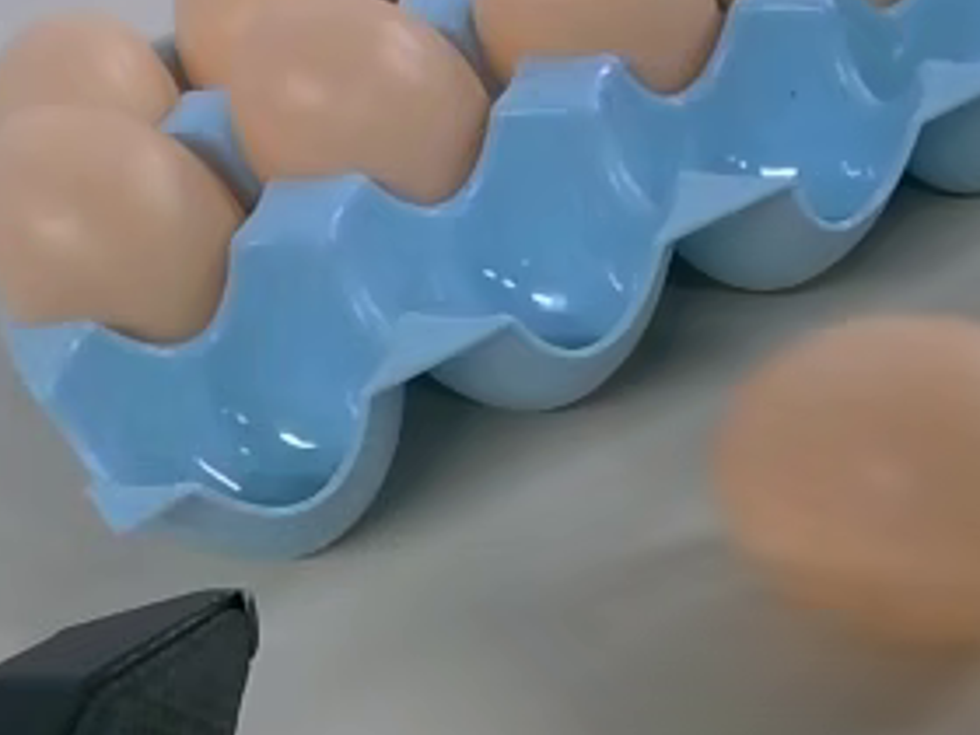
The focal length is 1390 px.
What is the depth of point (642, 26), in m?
0.237
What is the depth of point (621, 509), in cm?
22.0
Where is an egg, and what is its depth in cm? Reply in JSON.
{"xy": [99, 222], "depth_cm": 20.9}
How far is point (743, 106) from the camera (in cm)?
23.8
